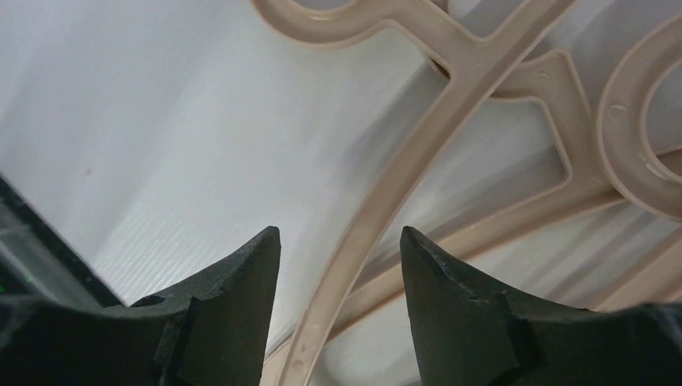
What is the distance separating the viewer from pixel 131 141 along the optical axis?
7.63 inches

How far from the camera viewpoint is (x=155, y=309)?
0.210 ft

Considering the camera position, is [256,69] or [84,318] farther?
[256,69]

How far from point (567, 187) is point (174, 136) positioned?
7.66 inches

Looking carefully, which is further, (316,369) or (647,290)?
(316,369)

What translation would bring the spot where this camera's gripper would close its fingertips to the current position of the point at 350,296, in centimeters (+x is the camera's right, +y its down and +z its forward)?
(0.5, 3.6, 2.9)

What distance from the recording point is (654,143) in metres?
0.140

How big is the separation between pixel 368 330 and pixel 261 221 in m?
0.082

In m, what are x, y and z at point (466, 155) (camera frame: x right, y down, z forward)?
(0.056, -0.017, 0.158)

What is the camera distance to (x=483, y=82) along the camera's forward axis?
0.454 feet

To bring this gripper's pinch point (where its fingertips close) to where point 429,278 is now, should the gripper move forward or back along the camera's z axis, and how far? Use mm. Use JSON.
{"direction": "back", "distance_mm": 50}

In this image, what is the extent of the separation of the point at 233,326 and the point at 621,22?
17.7 cm

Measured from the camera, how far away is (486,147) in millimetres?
155

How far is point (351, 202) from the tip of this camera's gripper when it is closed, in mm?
28

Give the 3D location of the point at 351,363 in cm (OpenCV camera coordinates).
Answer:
(0.4, 9.6, 19.3)

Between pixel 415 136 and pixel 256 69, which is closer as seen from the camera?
pixel 415 136

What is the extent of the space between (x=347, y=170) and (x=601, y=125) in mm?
108

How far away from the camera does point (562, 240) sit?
0.512 feet

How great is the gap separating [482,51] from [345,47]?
5.9cm

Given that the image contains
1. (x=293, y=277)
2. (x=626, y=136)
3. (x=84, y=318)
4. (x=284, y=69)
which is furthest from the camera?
(x=293, y=277)

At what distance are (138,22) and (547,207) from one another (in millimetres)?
220

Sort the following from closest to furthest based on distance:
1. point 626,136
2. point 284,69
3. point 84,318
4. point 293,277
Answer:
point 84,318 < point 626,136 < point 284,69 < point 293,277

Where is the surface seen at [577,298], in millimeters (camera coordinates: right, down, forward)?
(109, 49, 161)

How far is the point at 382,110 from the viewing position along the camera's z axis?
161 mm

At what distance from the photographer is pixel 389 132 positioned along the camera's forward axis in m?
0.163

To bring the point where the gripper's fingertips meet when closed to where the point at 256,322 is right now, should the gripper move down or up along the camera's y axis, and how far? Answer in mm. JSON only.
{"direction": "down", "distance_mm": 24}

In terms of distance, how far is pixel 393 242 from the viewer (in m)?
0.173
